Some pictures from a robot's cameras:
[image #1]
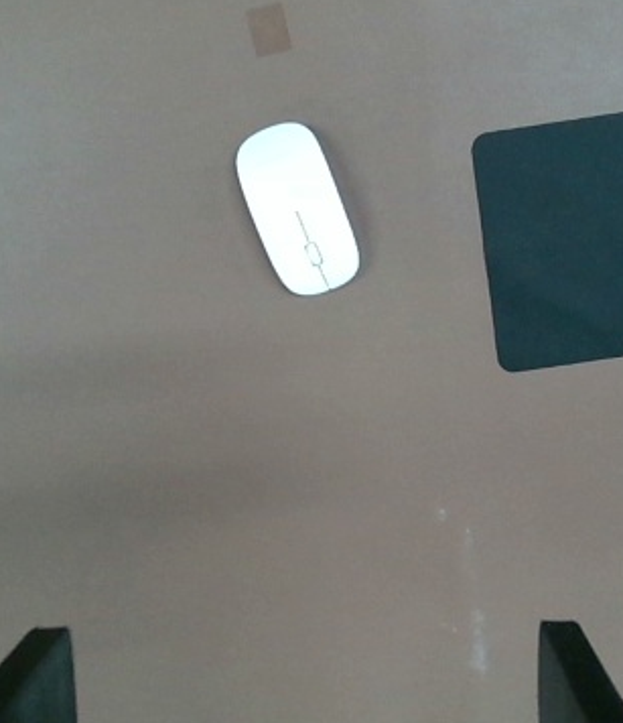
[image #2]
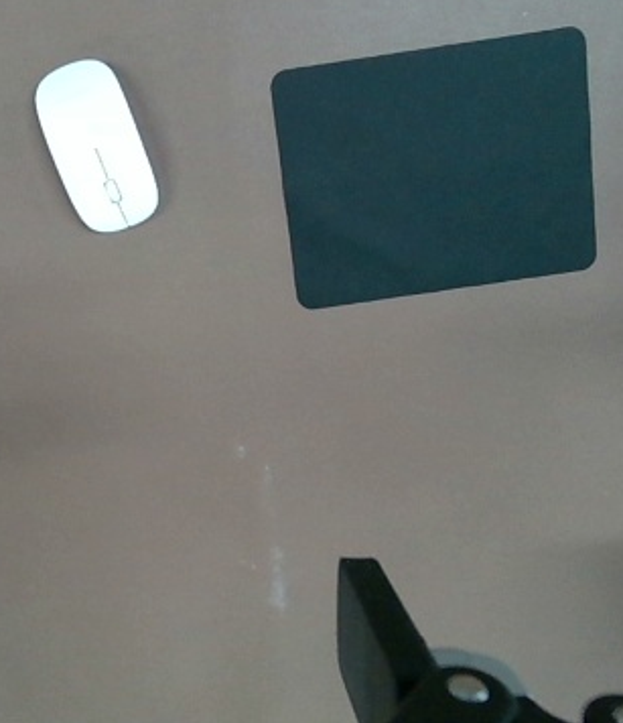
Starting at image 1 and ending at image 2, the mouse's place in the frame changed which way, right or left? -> left
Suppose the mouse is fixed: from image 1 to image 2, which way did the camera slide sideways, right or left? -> right
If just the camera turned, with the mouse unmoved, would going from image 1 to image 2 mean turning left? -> no
